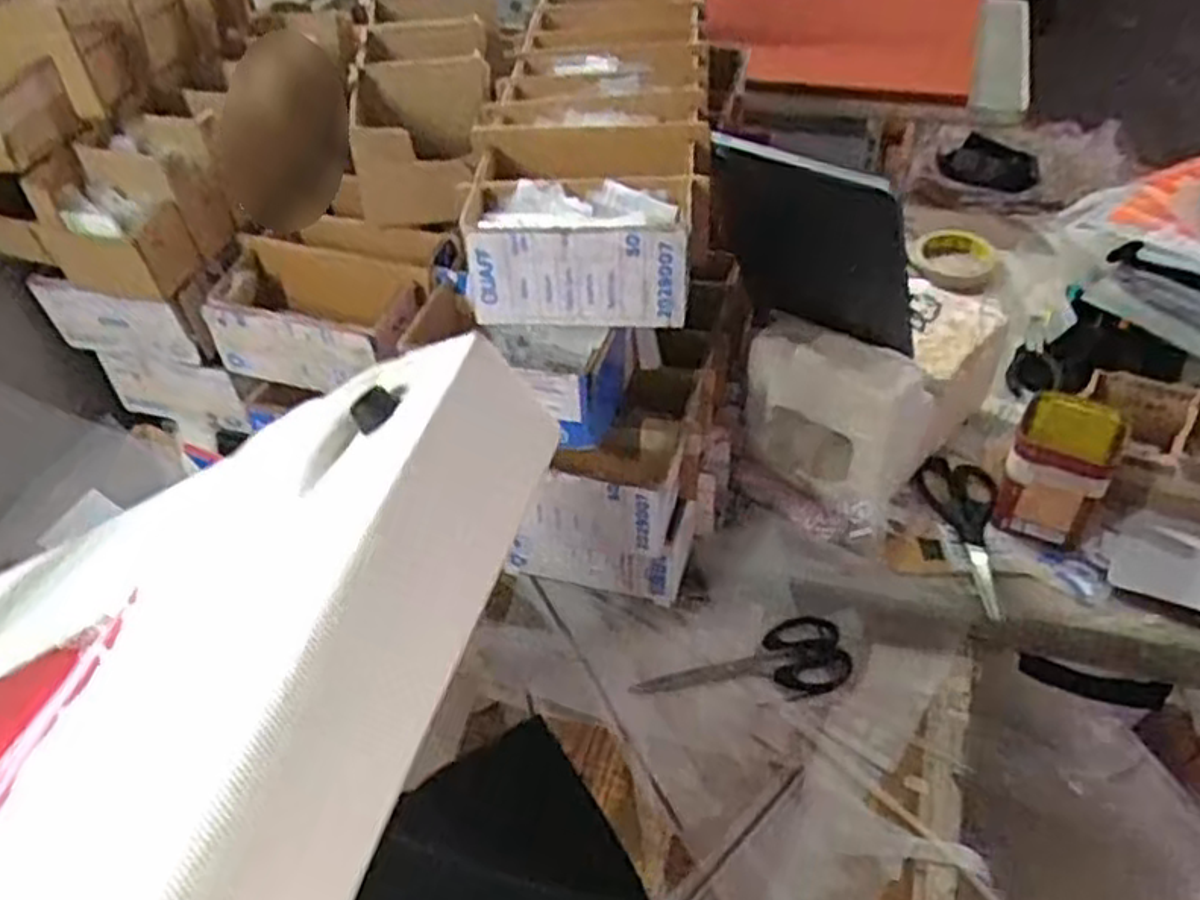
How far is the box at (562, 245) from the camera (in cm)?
68.3
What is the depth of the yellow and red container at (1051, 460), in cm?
83.1
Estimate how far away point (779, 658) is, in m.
0.788
